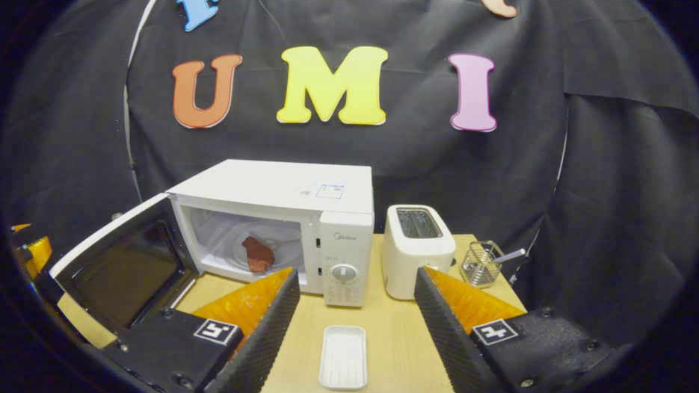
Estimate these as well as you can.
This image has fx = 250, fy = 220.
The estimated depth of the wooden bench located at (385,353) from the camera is thirty-five centimetres.
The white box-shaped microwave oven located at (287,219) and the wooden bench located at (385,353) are thirty-three centimetres apart.
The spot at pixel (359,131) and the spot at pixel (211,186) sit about fifty centimetres from each other.
